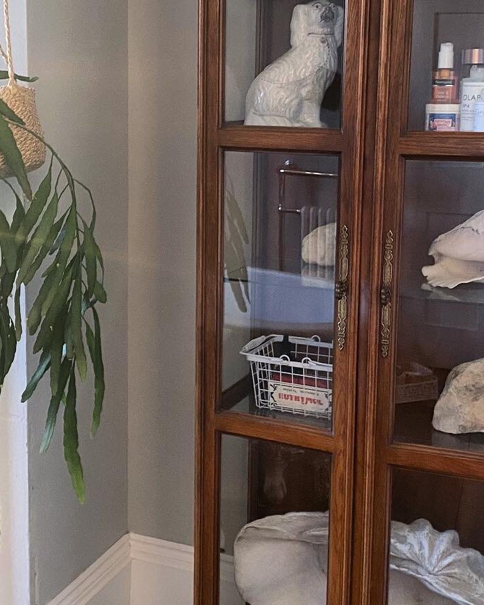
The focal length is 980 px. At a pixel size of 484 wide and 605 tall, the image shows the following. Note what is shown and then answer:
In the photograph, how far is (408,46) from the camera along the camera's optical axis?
5.46 feet

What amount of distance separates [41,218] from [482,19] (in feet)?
2.75

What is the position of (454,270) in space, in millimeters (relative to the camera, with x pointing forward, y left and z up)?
(1772, -376, 59)

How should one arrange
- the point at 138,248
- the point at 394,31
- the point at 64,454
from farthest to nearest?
the point at 138,248
the point at 64,454
the point at 394,31

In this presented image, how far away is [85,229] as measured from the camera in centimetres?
173

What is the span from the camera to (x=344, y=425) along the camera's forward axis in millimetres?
1819

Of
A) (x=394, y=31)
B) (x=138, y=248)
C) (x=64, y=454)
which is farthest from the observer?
(x=138, y=248)

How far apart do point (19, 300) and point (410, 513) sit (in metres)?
0.83

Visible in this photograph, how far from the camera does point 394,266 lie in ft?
5.71

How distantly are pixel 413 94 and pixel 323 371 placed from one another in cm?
54

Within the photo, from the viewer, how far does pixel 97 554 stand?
234 centimetres

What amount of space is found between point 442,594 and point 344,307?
0.59 meters

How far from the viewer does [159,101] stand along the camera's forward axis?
2.23 meters

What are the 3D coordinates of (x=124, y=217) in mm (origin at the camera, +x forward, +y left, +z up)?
(2292, 276, 200)

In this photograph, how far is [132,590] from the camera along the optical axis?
2.49 m

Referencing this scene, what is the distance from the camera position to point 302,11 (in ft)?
5.78

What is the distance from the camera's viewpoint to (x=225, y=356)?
6.31 ft

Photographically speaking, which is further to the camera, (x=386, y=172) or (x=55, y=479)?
(x=55, y=479)

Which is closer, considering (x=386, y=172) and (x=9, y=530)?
(x=386, y=172)

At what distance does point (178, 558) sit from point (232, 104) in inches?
46.3

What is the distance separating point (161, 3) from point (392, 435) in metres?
1.09

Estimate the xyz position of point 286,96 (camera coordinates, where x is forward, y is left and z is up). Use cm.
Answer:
(180, -8, 38)

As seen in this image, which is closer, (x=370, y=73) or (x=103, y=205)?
(x=370, y=73)
